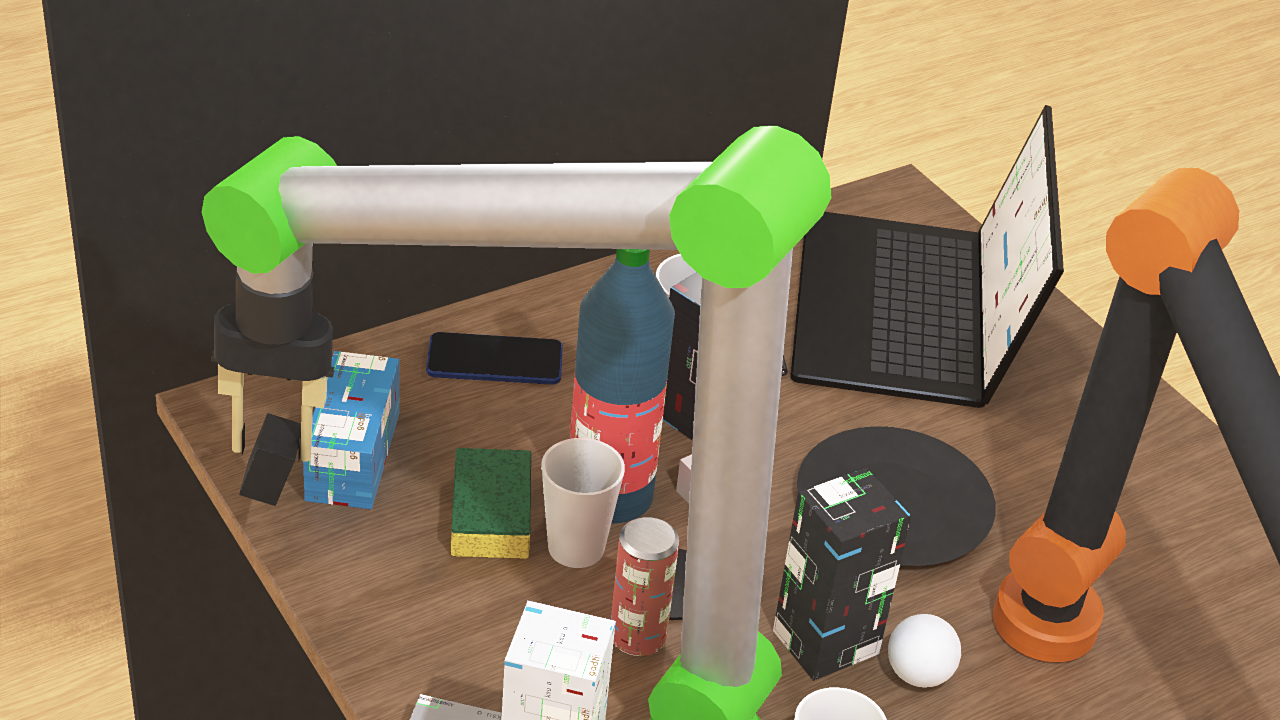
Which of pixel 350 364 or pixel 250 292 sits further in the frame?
pixel 350 364

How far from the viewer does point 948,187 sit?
13.375ft

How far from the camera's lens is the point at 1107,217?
13.253 ft

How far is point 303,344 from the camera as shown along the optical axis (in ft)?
5.556

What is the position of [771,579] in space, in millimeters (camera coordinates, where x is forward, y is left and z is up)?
(1906, -126, -211)

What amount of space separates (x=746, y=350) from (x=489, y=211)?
8.59 inches

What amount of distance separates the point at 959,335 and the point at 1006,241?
4.72 inches

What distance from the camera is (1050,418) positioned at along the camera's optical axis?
2.121 meters

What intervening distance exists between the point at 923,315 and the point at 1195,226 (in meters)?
0.691

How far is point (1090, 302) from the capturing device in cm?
381.6

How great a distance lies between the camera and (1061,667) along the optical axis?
184.9cm

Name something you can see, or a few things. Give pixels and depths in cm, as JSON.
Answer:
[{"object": "sponge", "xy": [491, 503], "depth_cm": 190.1}, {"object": "bottle", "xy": [624, 372], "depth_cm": 182.2}]

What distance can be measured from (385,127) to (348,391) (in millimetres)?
403

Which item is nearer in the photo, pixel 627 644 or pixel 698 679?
pixel 698 679

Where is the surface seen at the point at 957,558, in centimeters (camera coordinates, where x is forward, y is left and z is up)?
(194.8, -31.2, -19.5)

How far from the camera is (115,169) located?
2070mm

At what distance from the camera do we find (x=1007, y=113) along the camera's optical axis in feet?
14.150
